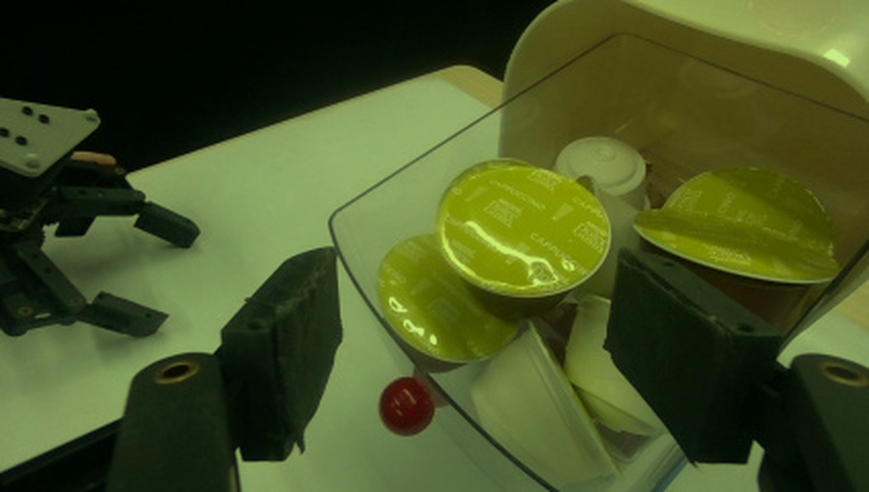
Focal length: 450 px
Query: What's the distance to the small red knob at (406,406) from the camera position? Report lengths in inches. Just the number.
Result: 5.2
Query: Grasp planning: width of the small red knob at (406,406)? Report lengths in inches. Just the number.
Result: 0.6
